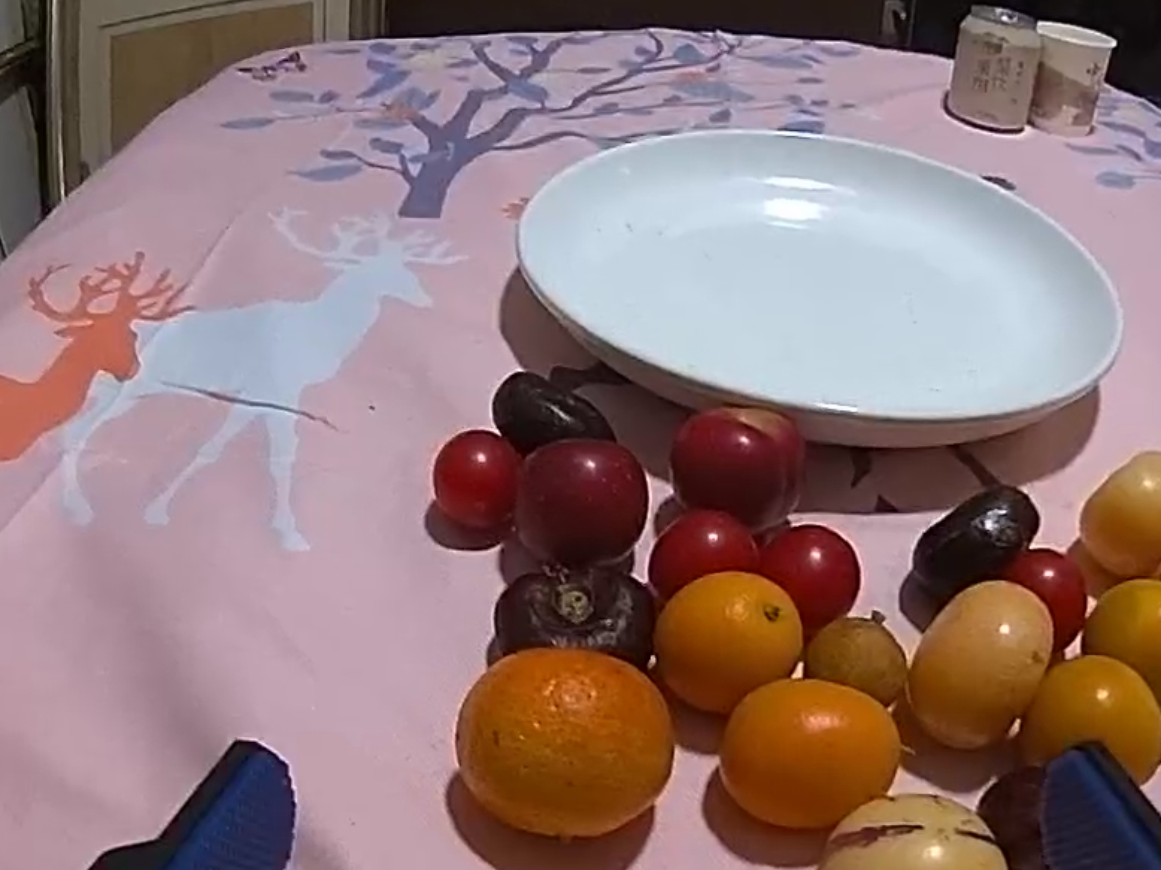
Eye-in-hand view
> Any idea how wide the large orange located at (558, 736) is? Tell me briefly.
46 mm, roughly.
